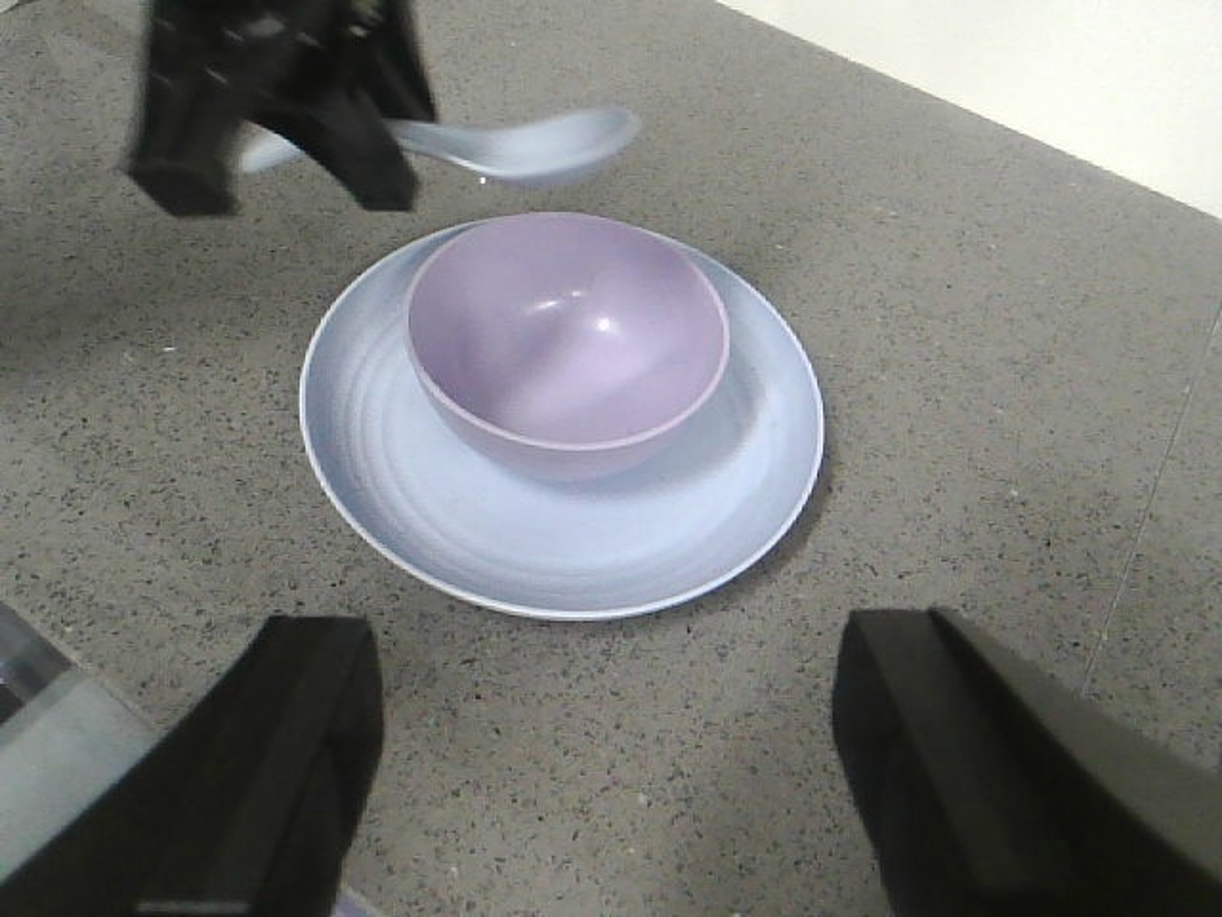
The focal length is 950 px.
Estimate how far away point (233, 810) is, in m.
0.080
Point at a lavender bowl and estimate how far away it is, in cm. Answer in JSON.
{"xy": [569, 335], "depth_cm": 44.0}
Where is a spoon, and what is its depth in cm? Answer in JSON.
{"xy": [566, 148], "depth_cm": 33.1}
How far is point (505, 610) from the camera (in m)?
0.340
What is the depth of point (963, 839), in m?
0.083
